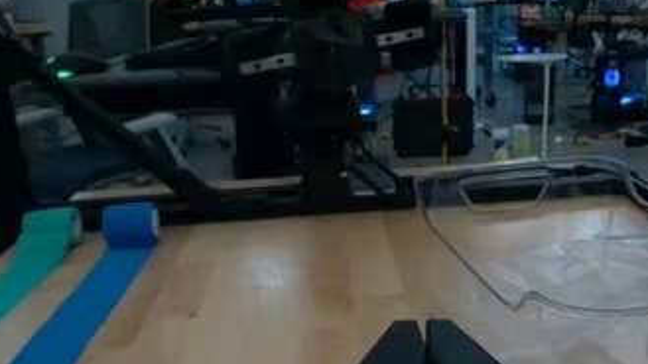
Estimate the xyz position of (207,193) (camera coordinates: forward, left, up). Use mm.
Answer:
(755, 135, -15)

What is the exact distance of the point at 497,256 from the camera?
0.578 m

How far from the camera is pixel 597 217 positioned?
66.0 cm

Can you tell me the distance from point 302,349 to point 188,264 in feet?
0.645

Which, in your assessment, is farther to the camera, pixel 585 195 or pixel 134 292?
pixel 585 195

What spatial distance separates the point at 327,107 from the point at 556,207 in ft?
0.920

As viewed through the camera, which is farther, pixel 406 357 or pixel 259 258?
pixel 259 258

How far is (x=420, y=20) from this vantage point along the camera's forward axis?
24.27 inches

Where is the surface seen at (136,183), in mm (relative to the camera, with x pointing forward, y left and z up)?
(796, 229, -4)

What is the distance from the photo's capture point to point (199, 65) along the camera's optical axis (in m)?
1.228

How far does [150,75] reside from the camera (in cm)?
122.7

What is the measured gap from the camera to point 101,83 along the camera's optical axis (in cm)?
116.3

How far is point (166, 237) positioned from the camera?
671 millimetres

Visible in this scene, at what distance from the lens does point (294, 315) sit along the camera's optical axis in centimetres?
48.8

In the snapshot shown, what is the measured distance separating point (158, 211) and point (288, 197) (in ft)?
0.498

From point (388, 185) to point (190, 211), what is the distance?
238 mm

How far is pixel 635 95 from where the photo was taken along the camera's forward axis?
396.5 centimetres

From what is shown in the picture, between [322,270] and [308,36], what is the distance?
0.685 ft

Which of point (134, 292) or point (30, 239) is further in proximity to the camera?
point (30, 239)

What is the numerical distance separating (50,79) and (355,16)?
13.97 inches

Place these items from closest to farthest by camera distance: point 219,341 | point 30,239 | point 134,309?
1. point 219,341
2. point 134,309
3. point 30,239

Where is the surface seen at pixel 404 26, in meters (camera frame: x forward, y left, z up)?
(0.616, -0.077, 0.147)

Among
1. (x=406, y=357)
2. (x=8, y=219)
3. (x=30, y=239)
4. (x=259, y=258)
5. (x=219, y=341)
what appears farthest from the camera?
(x=8, y=219)
